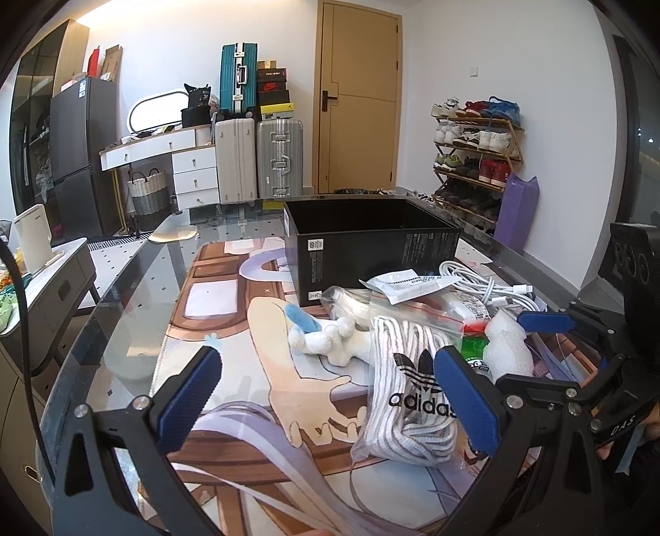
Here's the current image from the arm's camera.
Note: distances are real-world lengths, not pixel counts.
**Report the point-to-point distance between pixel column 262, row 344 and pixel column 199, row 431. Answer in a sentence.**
It comes to 9.0 cm.

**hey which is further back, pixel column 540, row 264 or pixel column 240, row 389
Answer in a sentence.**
Pixel column 540, row 264 lies farther out.

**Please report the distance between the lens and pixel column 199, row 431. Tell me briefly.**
Approximately 12.1 cm.

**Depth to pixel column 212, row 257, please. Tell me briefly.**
Around 32.4 cm.

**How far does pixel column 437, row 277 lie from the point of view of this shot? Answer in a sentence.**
It's 22.2 cm away.

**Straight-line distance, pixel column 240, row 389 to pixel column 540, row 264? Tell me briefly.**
174.1 cm or so.

